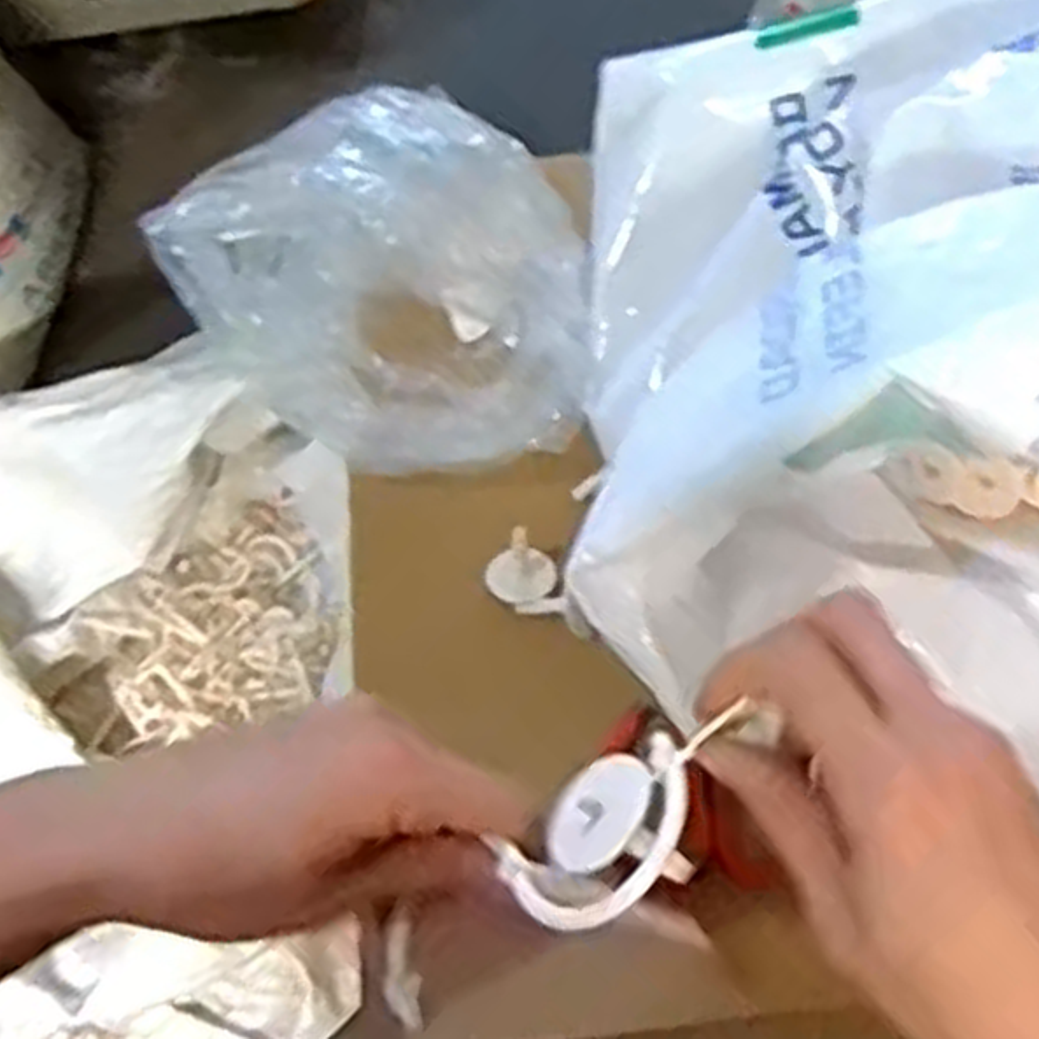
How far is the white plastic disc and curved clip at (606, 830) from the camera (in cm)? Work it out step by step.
Opposite edges: (508, 890), (758, 708)
Physical size: about 8.5 cm
Size in the image = sqrt((758 - 508)^2 + (890 - 708)^2) = 309 px
Focal length: about 1340 px
Distance from the camera = focal length * physical size / size in the image = 1340 * 8.5 / 309 = 36.9 cm
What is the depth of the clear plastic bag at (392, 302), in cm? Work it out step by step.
Opposite edges: (154, 262), (587, 262)
Physical size: about 21.7 cm
Size in the image = 587 - 154 = 433 px
Distance from the camera = focal length * physical size / size in the image = 1340 * 21.7 / 433 = 67.2 cm
